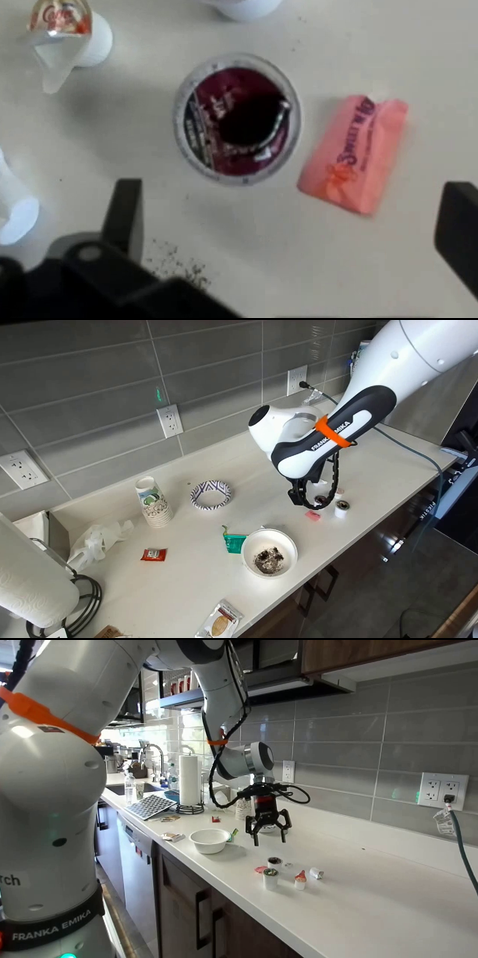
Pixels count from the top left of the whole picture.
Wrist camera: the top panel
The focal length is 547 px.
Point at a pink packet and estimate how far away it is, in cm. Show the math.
Location: (353, 156)
Endpoints: (333, 204), (374, 101)
Apparent size = √((374 − 333)² + (204 − 101)²) = 111 px
Actual size ≈ 4.6 cm
Distance = focal length × actual size / apparent size = 547 × 4.6 / 111 = 22.7 cm
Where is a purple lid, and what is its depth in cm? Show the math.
Location: (218, 94)
Endpoints: (237, 54), (237, 185)
Apparent size = 185 − 54 = 131 px
Actual size ≈ 4.8 cm
Distance = focal length × actual size / apparent size = 547 × 4.8 / 131 = 20.0 cm
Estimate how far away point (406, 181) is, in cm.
22.6
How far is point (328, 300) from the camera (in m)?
0.231
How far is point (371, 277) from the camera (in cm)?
22.7
